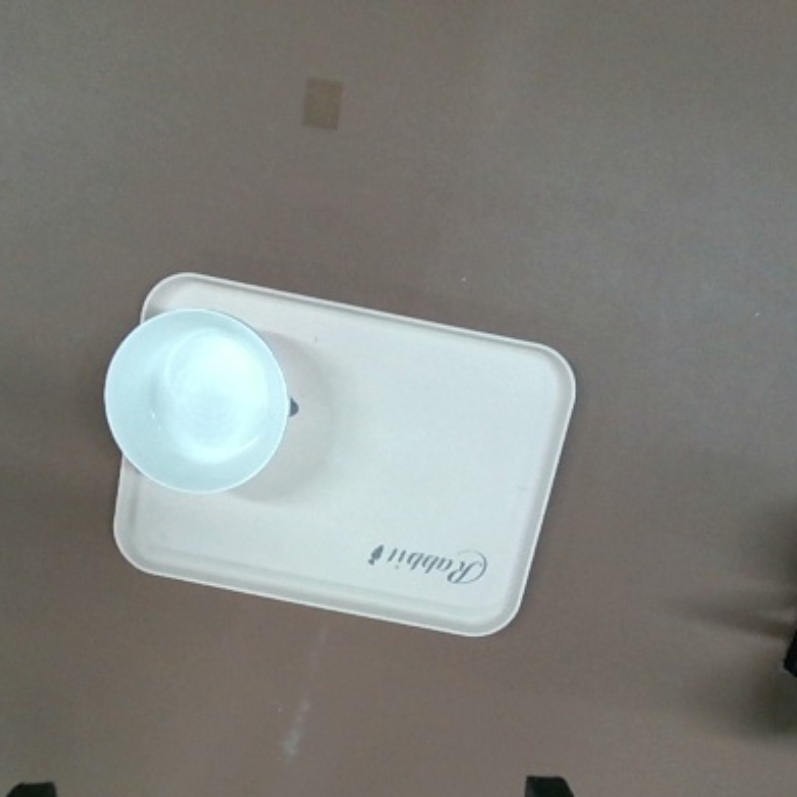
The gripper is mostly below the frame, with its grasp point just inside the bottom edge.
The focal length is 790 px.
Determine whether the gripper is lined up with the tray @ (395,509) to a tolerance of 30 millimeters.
no
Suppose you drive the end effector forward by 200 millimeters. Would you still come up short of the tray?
yes
